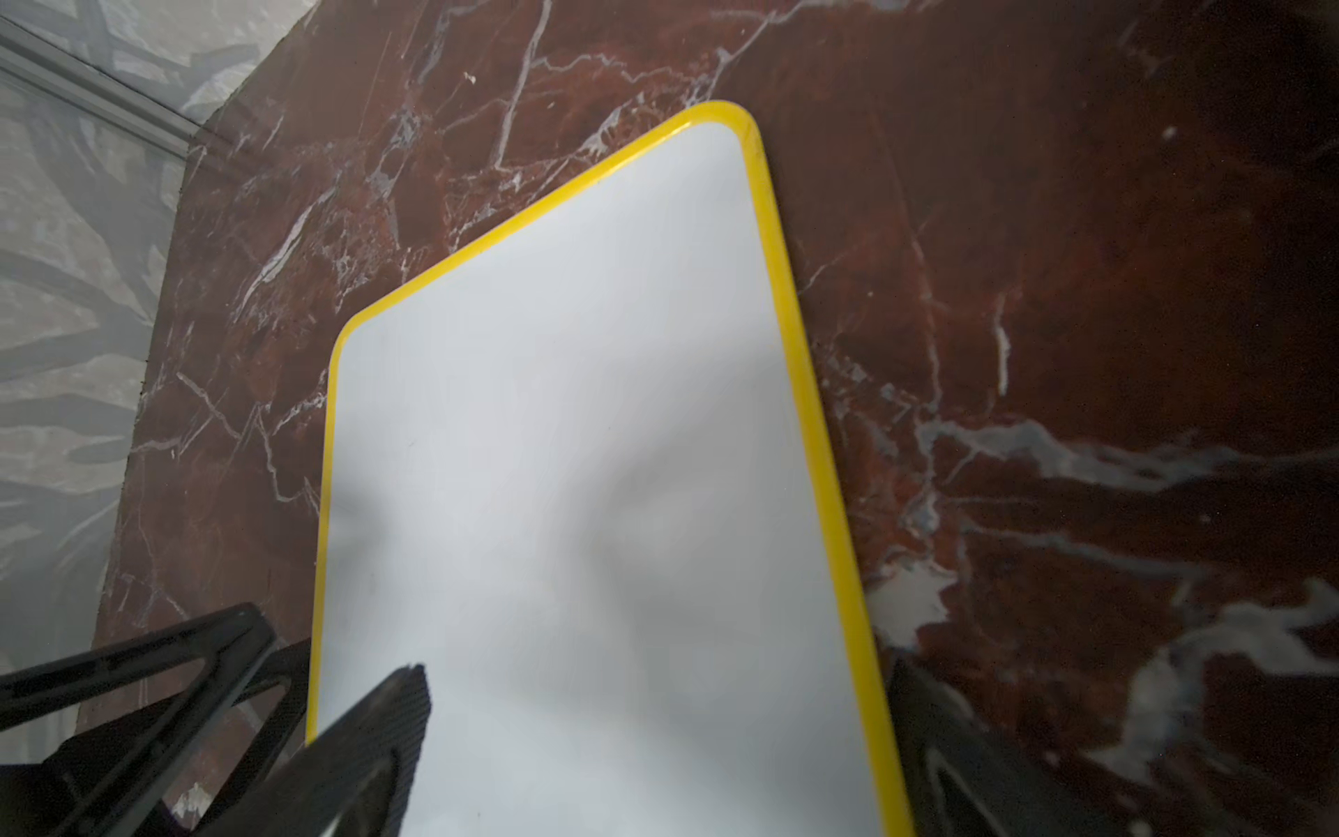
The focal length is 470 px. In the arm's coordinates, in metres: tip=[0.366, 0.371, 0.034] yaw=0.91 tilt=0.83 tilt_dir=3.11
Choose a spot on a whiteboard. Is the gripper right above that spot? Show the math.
Whiteboard: pixel (588, 542)
Where the gripper would land: (709, 660)
Offset right in the picture ≈ -0.038 m
Offset up in the picture ≈ 0.025 m
Picture right, in the arm's axes = (cos(yaw), sin(yaw)) = (cos(0.91), sin(0.91)) = (0.614, 0.790)
Picture up, in the arm's axes = (-sin(yaw), cos(yaw)) = (-0.790, 0.614)
Move = offset right * picture right + offset up * picture up = -0.038 * (0.614, 0.790) + 0.025 * (-0.790, 0.614) = (-0.043, -0.015) m
Goal = tip + move = (0.366, 0.371) + (-0.043, -0.015) = (0.323, 0.356) m
Length of the move = sqrt((-0.043)^2 + (-0.015)^2) = 0.046 m
Lined up (within 0.02 m)? 0.046 >= 0.02, so no
